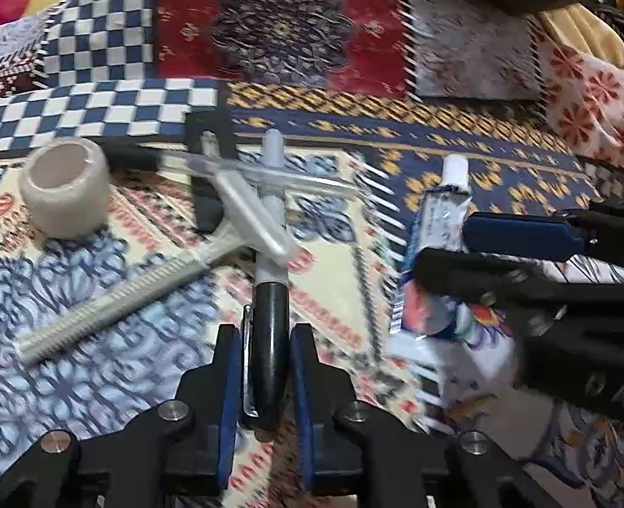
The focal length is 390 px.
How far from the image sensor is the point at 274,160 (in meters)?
0.16

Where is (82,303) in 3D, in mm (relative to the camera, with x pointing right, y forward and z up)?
(-82, 121, -19)

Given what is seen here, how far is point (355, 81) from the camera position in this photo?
29.1cm

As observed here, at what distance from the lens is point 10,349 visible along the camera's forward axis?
10.5 centimetres

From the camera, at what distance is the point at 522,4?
0.27 metres

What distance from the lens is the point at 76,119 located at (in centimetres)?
16.9

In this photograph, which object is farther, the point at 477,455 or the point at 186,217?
the point at 186,217

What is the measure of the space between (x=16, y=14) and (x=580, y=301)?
475 millimetres

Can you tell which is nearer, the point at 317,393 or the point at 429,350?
the point at 317,393

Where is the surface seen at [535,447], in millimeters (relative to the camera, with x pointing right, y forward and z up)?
(96, 128, -81)

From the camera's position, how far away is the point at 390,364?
5.37 inches

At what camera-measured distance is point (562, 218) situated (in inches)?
5.54

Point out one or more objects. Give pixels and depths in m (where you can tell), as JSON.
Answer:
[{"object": "patchwork bedspread", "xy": [286, 22], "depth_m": 0.267}, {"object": "clear pen", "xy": [267, 174]}, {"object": "grey razor", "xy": [136, 296], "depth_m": 0.125}, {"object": "tape roll", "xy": [66, 195], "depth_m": 0.117}, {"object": "marker", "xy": [269, 274], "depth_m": 0.133}]

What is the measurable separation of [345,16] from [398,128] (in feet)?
0.44

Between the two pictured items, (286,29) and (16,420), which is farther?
(286,29)

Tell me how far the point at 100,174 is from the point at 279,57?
0.663 feet

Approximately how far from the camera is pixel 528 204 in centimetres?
20.7

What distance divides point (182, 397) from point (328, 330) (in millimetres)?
67
